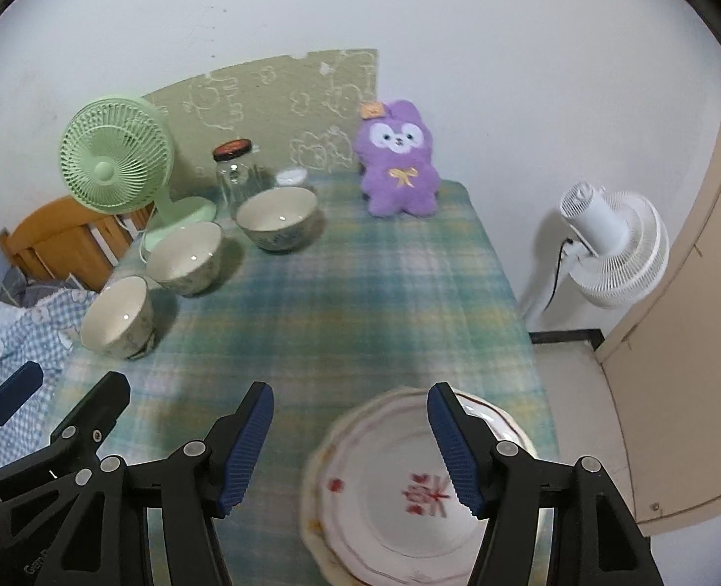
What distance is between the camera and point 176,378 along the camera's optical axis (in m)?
0.313

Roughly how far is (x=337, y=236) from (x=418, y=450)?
1.115 feet

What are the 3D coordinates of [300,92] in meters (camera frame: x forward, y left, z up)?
(0.471, 0.106, 0.376)

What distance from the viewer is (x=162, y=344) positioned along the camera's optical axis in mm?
346

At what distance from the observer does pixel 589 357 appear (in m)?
1.058

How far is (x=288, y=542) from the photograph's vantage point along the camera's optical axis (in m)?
0.199

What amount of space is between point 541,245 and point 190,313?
2.740 feet

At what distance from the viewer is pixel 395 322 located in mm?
361

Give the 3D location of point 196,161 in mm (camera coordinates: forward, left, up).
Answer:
(557, 356, 294)

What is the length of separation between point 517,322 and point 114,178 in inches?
23.78

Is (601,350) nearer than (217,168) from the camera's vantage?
No

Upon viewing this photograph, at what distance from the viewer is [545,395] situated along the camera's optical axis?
284 millimetres

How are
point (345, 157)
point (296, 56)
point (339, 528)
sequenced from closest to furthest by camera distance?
point (339, 528)
point (296, 56)
point (345, 157)

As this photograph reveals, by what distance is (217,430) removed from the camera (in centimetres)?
7.8

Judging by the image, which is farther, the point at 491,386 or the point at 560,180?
the point at 560,180

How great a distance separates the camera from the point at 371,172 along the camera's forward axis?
1.577 ft

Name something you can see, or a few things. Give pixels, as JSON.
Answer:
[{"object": "white floor fan", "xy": [609, 248]}]

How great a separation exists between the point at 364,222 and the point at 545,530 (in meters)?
0.496
